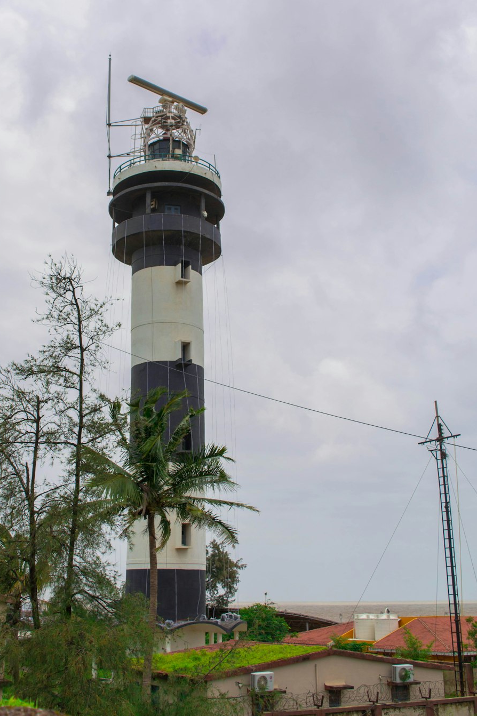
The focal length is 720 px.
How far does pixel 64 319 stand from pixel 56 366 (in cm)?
147

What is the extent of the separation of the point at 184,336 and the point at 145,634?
1047 inches

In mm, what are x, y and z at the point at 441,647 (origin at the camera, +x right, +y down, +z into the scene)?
(11048, 15752, 39002)

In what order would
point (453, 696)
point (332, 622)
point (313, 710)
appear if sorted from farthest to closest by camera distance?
point (332, 622)
point (453, 696)
point (313, 710)

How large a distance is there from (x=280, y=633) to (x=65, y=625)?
32.8 m

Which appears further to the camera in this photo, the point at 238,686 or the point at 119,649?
the point at 238,686

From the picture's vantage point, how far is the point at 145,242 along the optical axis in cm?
4688

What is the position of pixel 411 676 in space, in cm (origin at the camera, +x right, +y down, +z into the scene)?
(674, 1239, 2787)

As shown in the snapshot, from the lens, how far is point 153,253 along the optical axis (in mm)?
46427

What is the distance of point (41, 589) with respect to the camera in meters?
19.6

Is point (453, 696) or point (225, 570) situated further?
point (225, 570)

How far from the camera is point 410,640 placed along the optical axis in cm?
3697

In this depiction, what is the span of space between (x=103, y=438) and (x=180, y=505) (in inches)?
228

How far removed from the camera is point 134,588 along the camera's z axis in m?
41.5

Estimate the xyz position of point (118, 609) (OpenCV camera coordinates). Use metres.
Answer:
(-3.41, 7.14, 20.45)

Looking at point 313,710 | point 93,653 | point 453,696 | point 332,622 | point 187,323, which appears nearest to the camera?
point 93,653

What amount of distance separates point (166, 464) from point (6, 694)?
906cm

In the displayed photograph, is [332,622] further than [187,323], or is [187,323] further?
[332,622]

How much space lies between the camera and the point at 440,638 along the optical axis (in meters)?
41.0

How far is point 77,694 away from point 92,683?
2.24 ft

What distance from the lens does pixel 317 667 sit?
85.6 ft

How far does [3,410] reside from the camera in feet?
67.6

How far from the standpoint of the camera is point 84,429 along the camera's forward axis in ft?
69.3
